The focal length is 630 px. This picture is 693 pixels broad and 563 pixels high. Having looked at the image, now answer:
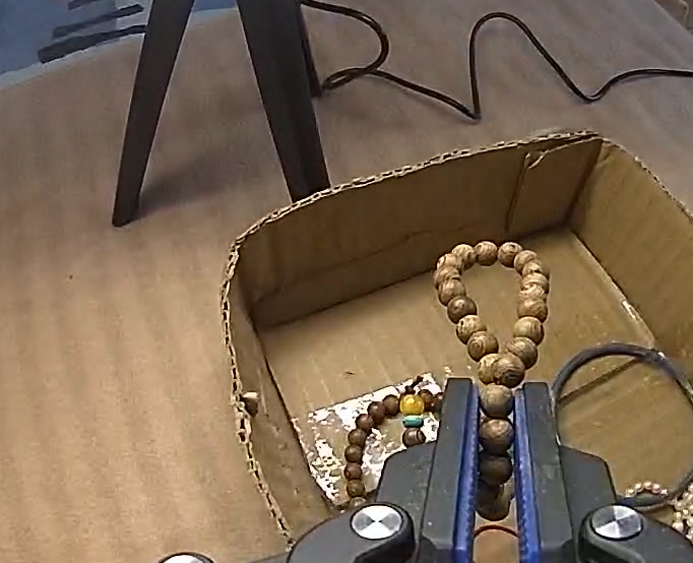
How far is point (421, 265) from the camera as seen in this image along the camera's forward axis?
265 mm

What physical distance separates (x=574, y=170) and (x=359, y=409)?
133 millimetres

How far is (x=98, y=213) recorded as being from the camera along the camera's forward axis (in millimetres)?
296

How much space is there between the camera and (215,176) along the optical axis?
30.8 cm

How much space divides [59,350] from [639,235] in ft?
0.838

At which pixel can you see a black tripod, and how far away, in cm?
[268,15], 19.9 cm

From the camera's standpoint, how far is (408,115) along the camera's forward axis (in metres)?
0.329

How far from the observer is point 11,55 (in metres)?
0.385

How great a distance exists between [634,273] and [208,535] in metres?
0.204

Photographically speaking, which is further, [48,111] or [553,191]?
[48,111]

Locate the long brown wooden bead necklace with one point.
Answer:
(494, 358)

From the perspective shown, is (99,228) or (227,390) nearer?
(227,390)

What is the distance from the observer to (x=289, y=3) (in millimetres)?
202

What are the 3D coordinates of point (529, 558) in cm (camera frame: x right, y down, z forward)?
(2.2, 3.7, 7.4)

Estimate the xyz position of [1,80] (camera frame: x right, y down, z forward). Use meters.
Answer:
(-0.246, -0.129, 0.370)

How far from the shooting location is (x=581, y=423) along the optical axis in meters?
0.231

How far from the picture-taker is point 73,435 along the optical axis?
237mm

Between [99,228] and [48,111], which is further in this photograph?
[48,111]

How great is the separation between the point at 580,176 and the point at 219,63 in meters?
0.220
